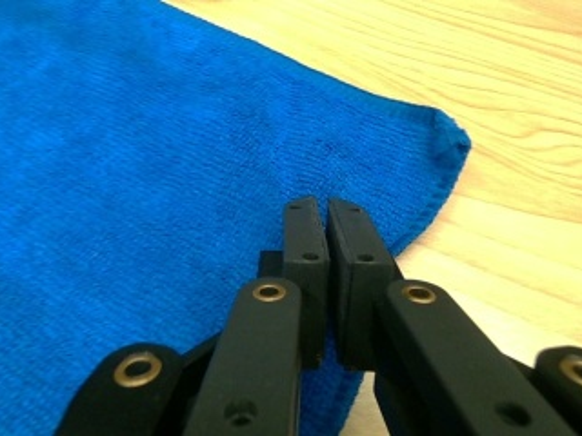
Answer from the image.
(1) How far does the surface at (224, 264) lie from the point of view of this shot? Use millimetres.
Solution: Roughly 100 millimetres.
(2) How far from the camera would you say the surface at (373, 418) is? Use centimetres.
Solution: About 8.7 centimetres from the camera.
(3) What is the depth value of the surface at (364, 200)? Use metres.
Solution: It's roughly 0.112 metres from the lens.
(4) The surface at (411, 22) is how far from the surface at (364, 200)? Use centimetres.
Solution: roughly 10.5 centimetres
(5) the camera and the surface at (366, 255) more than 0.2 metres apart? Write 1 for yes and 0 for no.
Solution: 0
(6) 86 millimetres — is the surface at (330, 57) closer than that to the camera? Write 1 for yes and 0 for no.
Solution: 0
